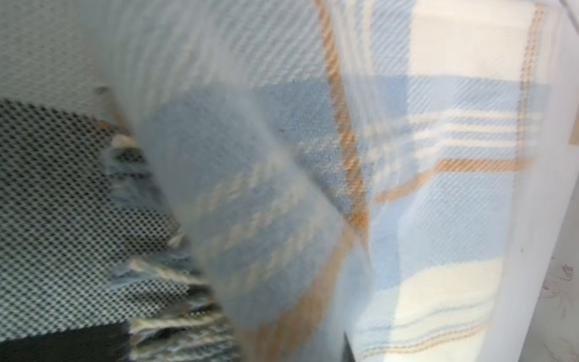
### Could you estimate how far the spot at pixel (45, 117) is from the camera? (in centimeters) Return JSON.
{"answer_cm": 10.2}

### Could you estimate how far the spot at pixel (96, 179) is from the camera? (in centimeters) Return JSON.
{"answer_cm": 11.4}

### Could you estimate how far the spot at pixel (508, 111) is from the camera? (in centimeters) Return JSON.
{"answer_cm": 14.6}

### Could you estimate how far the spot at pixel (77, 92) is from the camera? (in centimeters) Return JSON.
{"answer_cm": 10.4}

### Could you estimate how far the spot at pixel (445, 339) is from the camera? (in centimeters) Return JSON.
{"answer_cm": 17.8}

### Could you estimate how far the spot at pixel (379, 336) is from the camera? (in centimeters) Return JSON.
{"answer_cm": 16.3}

